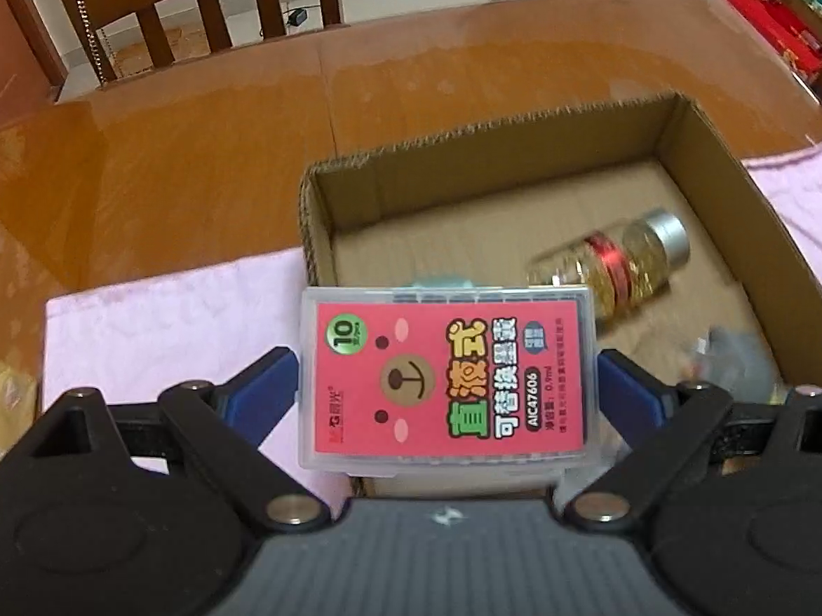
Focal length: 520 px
The red packet stays put while the silver lid is moved to it. Is that move closer to the camera or farther from the camera? -> closer
What depth direction, closer to the camera or farther from it, takes the brown cardboard box near (470, 201) to the red packet? -> closer
Getting the brown cardboard box near (470, 201) to the silver lid means moving it which way on screen, right or left? -> right
Which vertical direction in the image is the red packet from the silver lid? Answer up or down. -> down
If the silver lid stays put, which way does the red packet go to reach it, right or left? -> right
In the displayed image, does the brown cardboard box near (470, 201) lie down or up relative to the red packet? -> up
